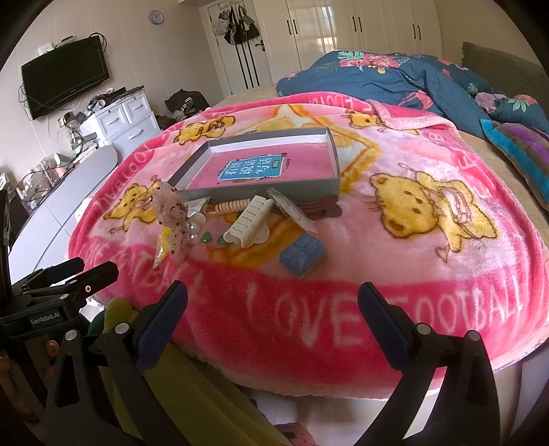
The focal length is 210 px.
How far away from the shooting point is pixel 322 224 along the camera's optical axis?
268 millimetres

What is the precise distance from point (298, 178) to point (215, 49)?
3.593 metres

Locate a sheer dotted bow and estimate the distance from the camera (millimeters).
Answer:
[170,213], 228 millimeters

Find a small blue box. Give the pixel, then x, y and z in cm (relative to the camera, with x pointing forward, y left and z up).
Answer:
(304,256), at (21.1, -3.2, -3.1)

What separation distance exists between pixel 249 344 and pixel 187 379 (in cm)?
8.3

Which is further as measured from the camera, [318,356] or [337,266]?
[337,266]

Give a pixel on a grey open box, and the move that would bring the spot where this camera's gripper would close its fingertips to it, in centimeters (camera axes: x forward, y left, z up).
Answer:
[302,187], offset (16.0, -4.0, 9.0)

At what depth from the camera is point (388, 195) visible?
11.35 inches

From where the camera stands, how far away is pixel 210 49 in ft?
7.890

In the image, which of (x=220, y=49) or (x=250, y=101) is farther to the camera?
(x=220, y=49)

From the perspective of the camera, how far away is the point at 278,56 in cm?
204.3

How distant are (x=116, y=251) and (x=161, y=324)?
1.114ft

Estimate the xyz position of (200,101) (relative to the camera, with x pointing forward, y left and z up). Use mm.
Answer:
(1966, 810, 1388)

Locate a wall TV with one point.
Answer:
[65, 75]

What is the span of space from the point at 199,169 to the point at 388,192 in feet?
1.301

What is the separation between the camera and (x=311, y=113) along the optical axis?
0.593 m

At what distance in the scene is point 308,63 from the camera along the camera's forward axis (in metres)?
2.045

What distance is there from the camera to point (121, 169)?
514 mm

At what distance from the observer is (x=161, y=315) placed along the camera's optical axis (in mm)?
77

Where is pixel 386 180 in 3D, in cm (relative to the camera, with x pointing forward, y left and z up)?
(31.6, -19.4, 7.7)

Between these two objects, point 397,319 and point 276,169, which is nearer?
point 397,319
